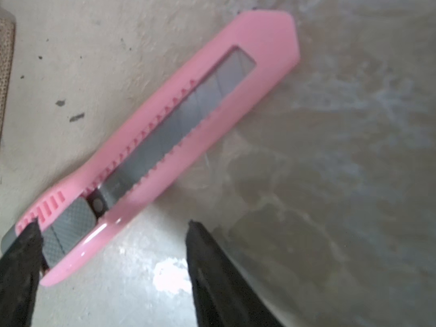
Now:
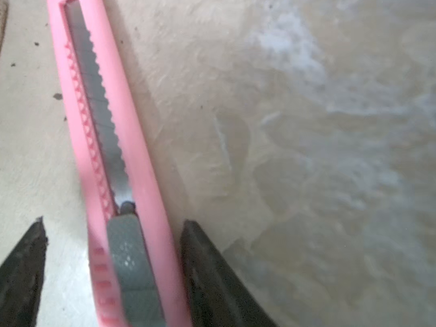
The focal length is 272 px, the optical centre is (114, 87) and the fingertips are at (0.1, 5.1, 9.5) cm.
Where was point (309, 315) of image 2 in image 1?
[282, 296]
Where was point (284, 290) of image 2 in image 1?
[259, 273]
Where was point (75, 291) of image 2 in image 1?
[82, 273]
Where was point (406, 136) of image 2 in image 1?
[366, 130]
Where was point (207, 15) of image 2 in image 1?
[182, 24]
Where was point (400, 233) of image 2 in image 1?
[361, 220]
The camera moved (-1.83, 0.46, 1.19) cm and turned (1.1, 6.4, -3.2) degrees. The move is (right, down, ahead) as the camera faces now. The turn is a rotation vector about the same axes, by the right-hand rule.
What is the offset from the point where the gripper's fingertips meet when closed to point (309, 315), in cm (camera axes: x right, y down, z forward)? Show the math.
Match in image 1: (282, 296)
Lens distortion: small
Without the rotation = (282, 296) rotated by (-1.1, -6.4, 3.2) degrees = (233, 300)
Parallax in x = 233 - 309 = -76 px
Pixels from centre = 233 - 114 = 119 px
Depth = (focal length * move right - pixels from centre * move ahead) / parallax = (272 * (-1.83) - 119 * 1.19) / (-76) = (-497.76 - 141.61) / (-76) = -639.37 / (-76) = 8.4 cm
Right of the camera ≈ 6.1 cm
Down from the camera ≈ 6.6 cm
From the fingertips = (right, down, depth) - fingertips = (6.1, 6.6, 8.4) - (0.1, 5.1, 9.5) = (6.0, 1.5, -1.1) cm
Is that point where the fingertips would close? no
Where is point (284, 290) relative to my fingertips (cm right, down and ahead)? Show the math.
Match in image 1: (259, 273)
Lens distortion: small
Without the rotation = (259, 273) rotated by (-1.1, -6.4, 3.2) degrees = (214, 278)
Parallax in x = 214 - 284 = -70 px
Pixels from centre = 214 - 114 = 100 px
Depth = (focal length * move right - pixels from centre * move ahead) / parallax = (272 * (-1.83) - 100 * 1.19) / (-70) = (-497.76 - 119) / (-70) = -616.76 / (-70) = 8.8 cm
Right of the camera ≈ 5.6 cm
Down from the camera ≈ 6.2 cm
From the fingertips = (right, down, depth) - fingertips = (5.6, 6.2, 8.8) - (0.1, 5.1, 9.5) = (5.5, 1.1, -0.7) cm
Is that point where the fingertips would close? no
